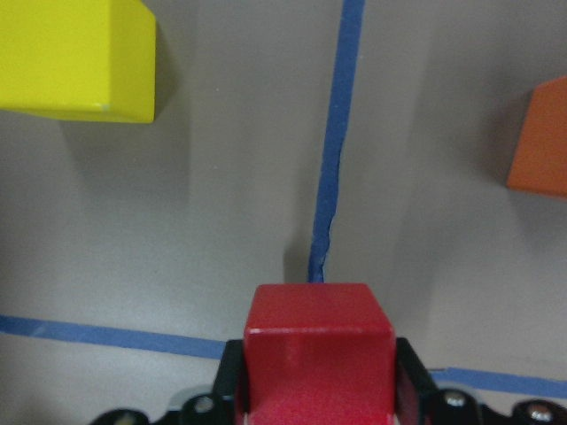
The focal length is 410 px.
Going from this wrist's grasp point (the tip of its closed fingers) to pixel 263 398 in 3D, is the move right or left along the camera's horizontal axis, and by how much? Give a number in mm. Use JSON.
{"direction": "left", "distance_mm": 19}

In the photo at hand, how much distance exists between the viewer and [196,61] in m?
0.19

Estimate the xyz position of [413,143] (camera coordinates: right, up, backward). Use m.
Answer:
(0.060, 0.032, -0.193)

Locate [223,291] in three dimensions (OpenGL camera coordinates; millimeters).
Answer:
(-31, -40, -205)

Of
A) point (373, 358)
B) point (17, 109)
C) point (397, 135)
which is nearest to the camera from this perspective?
point (373, 358)

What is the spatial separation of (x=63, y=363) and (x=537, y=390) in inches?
9.56

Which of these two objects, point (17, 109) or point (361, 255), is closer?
point (17, 109)

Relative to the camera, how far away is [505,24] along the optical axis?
18.5 centimetres

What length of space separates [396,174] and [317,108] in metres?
0.05

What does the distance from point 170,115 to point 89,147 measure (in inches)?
1.68

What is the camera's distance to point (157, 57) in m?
0.19

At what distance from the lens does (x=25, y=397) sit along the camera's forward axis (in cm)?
21.7

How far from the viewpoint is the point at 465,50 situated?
0.613 ft

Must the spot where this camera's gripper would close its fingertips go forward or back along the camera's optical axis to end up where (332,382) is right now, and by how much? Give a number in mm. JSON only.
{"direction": "back", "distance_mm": 23}

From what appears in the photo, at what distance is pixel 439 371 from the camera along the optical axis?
0.21 m

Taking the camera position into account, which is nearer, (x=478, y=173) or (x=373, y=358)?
(x=373, y=358)

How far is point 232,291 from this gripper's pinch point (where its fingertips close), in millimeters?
62

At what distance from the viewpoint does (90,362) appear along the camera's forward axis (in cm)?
21.3

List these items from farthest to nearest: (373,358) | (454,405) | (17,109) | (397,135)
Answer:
(397,135), (17,109), (373,358), (454,405)

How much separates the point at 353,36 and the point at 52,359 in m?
0.22

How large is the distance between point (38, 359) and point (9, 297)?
3.6 centimetres

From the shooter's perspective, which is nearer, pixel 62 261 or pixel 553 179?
pixel 553 179

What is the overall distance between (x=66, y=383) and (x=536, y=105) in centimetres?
26.6

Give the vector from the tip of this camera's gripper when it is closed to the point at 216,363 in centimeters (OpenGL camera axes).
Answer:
(-4.7, -2.0, -5.0)

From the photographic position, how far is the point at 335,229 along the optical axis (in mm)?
200

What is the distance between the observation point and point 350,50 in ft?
0.62

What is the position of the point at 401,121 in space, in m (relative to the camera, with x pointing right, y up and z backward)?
(0.054, 0.042, -0.192)
